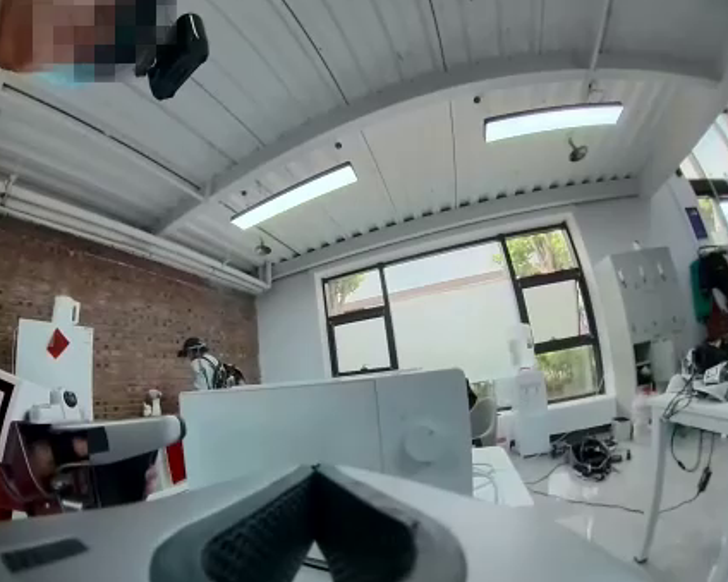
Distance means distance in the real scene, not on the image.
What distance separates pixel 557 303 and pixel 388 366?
227.3 centimetres

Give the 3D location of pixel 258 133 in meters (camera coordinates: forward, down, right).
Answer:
(1.778, -1.237, -0.749)

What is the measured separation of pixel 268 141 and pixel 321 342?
246.4 cm

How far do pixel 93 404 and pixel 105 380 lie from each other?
24.6cm

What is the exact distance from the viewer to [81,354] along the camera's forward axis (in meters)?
1.053

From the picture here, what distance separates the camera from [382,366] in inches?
131.13

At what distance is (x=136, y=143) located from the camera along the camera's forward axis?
142.0 cm

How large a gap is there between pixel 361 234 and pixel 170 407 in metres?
3.139

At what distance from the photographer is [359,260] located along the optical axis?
3.598 metres

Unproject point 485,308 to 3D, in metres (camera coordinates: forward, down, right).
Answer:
(3.189, 0.181, 1.510)

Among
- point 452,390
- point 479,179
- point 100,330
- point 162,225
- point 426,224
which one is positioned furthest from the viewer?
point 426,224

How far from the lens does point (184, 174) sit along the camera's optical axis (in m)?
1.881

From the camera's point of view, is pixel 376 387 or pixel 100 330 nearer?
pixel 376 387

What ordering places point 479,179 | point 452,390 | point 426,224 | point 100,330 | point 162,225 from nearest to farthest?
1. point 452,390
2. point 100,330
3. point 162,225
4. point 479,179
5. point 426,224

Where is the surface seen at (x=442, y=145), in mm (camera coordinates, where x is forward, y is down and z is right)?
(2275, -1319, 724)

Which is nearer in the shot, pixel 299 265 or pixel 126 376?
pixel 126 376

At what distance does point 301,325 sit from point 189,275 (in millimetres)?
1654

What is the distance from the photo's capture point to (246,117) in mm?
1623

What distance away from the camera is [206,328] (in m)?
2.840

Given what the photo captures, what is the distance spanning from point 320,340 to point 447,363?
168.4cm

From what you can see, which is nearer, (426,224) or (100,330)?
(100,330)

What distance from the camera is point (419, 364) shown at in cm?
321.1

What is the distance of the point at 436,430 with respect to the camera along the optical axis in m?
0.232
